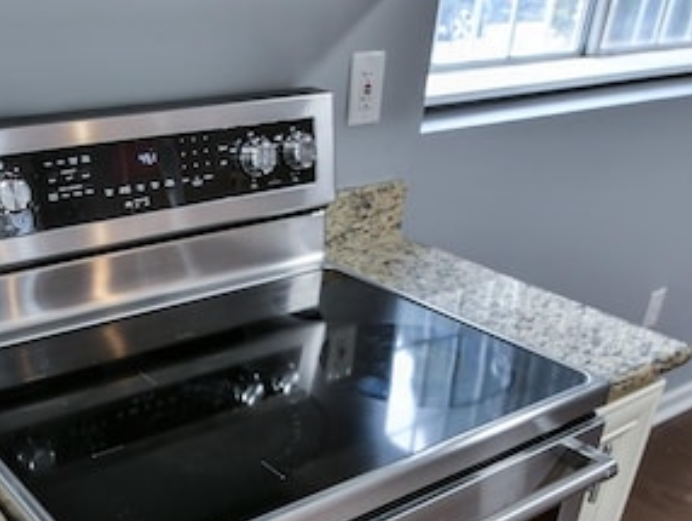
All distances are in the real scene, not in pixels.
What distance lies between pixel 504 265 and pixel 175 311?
0.94m

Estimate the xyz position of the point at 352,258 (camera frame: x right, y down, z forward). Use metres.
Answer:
(0.01, 0.00, 1.43)

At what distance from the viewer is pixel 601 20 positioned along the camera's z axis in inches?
91.5

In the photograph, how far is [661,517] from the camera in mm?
2233

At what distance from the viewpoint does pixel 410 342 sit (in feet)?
3.68

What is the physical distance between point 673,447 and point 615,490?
141 centimetres

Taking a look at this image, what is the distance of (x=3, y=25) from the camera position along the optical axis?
3.33 feet

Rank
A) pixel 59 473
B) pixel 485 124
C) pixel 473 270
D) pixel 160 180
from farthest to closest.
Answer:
pixel 485 124 > pixel 473 270 > pixel 160 180 > pixel 59 473

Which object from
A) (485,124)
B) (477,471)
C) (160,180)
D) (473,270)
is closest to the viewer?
(477,471)

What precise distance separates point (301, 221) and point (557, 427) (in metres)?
0.50

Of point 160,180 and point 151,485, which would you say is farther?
point 160,180

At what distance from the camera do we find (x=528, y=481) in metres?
0.99

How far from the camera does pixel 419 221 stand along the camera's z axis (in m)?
1.68

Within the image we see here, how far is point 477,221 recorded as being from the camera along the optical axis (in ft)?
5.90

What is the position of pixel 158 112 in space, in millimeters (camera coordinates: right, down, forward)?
(-245, -189, 1117)

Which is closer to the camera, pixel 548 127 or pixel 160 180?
pixel 160 180

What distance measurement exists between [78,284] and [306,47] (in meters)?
0.52

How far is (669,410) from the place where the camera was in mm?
2709

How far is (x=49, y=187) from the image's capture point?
1.02 m

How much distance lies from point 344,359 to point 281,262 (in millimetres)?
282

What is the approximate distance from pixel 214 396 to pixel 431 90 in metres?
1.03

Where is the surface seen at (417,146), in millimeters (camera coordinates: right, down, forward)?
(120, -198, 1608)

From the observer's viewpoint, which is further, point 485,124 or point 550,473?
point 485,124
